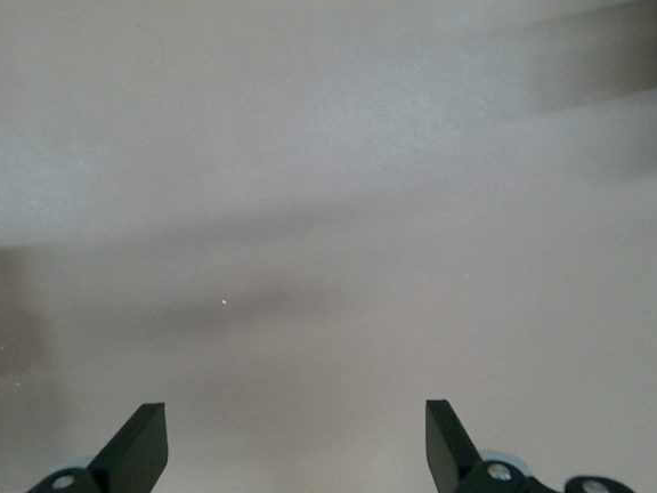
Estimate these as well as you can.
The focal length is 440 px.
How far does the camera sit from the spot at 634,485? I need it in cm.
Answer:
61.7cm
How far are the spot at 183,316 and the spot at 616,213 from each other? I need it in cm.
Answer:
56.7cm
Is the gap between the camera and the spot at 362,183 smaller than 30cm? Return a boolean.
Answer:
false
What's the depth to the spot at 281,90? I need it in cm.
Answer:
52.5cm
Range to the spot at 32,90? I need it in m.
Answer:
0.530m
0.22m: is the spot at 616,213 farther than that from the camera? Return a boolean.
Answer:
true
